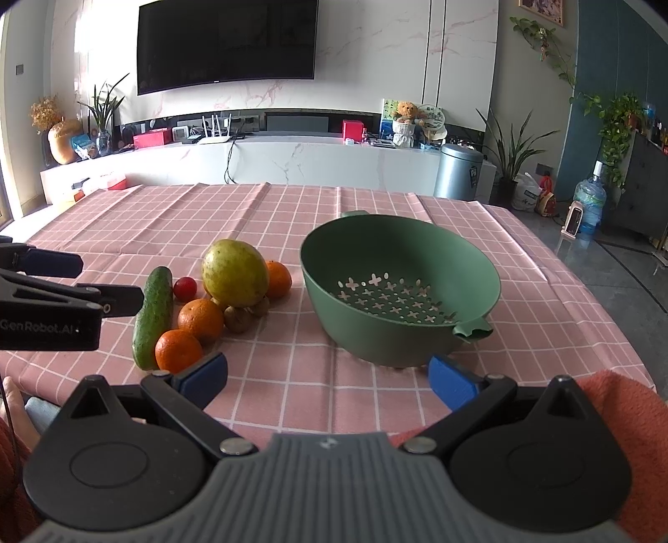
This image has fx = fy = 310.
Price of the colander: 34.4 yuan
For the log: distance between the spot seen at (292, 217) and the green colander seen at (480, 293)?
In the real scene, the spot seen at (292, 217) and the green colander seen at (480, 293) are separated by 35 cm, point to point.
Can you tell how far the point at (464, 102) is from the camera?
Measured from the camera, the point at (464, 102) is 170 cm away.
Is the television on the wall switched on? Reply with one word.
No
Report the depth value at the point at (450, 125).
The point at (450, 125) is at a depth of 180 cm.
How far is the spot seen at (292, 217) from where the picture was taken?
Along the camera's viewing axis, the spot seen at (292, 217) is 54 cm out.
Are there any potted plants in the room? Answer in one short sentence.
Yes, there are potted plants in the room.
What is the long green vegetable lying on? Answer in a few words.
A pink checked tablecloth
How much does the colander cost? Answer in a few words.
34.4 yuan
